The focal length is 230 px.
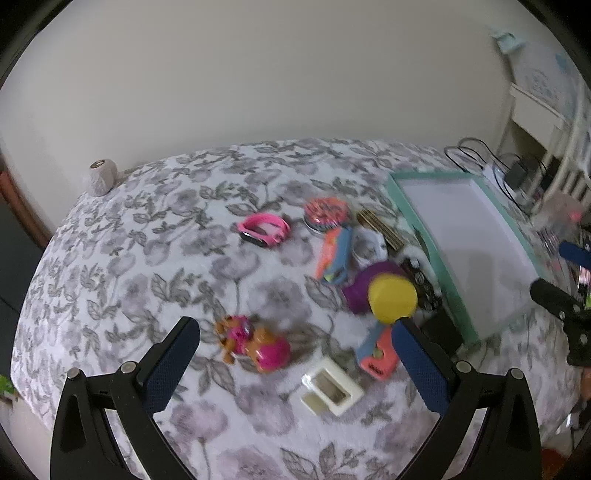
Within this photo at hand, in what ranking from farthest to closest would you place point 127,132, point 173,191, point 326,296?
point 127,132, point 173,191, point 326,296

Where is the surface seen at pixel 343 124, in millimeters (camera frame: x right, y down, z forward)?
(118, -315, 478)

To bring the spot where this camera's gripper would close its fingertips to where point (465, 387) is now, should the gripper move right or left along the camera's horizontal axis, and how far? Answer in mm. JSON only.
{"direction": "right", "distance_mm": 56}

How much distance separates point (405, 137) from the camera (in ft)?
1.61

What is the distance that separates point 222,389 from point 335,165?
0.40 meters

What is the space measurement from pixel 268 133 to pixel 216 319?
452 mm

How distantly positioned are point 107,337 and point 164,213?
238 mm

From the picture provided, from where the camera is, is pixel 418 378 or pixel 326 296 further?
pixel 326 296

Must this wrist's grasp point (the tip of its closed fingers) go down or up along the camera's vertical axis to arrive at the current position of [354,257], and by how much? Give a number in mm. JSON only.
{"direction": "up", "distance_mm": 31}

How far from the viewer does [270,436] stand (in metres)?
0.16

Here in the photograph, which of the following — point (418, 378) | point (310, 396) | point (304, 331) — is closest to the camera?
point (418, 378)

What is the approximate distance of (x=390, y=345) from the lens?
0.19m

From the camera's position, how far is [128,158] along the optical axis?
0.51m

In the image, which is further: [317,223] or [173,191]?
[173,191]

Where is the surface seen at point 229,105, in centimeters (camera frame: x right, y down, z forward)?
(-15.5, -35.1, 43.7)

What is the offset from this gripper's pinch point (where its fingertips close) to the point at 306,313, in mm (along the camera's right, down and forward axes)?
(13, 30, 112)

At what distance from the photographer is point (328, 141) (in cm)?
46.8

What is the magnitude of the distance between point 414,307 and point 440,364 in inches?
5.30

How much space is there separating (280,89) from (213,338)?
503 mm

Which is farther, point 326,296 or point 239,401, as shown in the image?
point 326,296

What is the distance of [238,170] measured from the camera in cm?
41.7

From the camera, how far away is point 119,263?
0.30 metres

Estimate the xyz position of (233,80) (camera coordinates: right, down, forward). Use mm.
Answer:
(-137, -392, 390)

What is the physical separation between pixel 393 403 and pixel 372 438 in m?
0.04

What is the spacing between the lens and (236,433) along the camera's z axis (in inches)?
6.51

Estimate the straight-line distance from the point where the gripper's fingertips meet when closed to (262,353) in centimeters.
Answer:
8.2

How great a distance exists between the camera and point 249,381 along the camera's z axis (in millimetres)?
199
